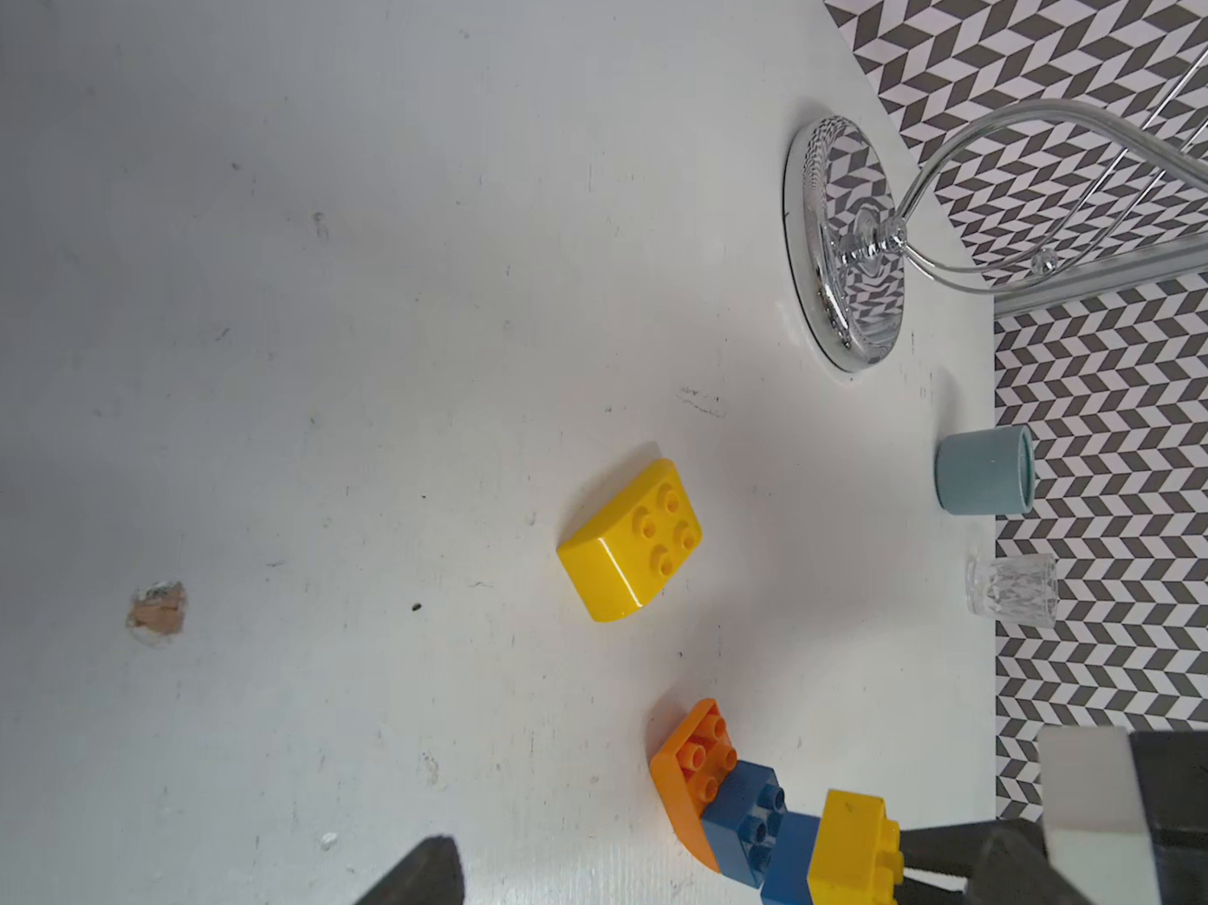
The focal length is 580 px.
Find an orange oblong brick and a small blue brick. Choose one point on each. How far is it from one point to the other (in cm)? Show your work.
Orange oblong brick: pixel (695, 759), depth ~ 24.4 cm
Small blue brick: pixel (741, 820), depth ~ 23.7 cm
Offset in the image plane ~ 2.7 cm
Depth offset = 24.4 - 23.7 = 0.7 cm
Distance = sqrt(offset in the image plane**2 + depth offset**2) = sqrt(2.7**2 + 0.7**2) = 2.8 cm
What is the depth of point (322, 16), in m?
0.16
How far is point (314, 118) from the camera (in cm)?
15.8
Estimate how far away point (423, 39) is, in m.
0.18
